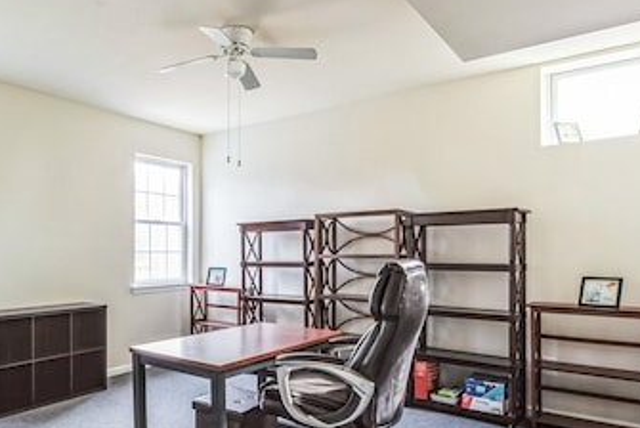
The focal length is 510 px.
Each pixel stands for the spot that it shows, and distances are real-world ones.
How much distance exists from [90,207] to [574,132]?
13.7 ft

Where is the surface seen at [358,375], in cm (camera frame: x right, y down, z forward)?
(16, 75, 235)

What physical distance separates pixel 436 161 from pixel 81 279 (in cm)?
349

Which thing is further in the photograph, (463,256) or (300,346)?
(463,256)

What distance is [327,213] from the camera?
5298mm

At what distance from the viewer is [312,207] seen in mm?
5437

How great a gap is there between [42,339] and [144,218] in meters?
1.92

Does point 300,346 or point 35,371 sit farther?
point 35,371

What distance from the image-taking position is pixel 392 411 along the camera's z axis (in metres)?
2.53

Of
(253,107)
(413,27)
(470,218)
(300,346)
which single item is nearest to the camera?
(300,346)

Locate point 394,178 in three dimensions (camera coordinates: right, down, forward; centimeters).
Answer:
(63, -30, 506)

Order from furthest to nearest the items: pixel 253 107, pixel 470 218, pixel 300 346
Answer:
pixel 253 107
pixel 470 218
pixel 300 346

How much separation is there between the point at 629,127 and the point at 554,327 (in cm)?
157

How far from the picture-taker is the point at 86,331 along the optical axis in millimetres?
4279

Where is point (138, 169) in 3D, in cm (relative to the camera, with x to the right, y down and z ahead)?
(-204, -50, 543)

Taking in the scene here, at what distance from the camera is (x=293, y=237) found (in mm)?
5488

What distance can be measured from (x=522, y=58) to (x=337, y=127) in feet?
5.50

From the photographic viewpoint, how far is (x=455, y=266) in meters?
4.42

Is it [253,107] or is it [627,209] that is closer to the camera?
[627,209]

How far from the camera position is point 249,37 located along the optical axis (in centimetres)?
337

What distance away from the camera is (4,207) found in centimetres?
390

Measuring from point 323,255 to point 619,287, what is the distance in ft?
7.39

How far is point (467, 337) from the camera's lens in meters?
4.61
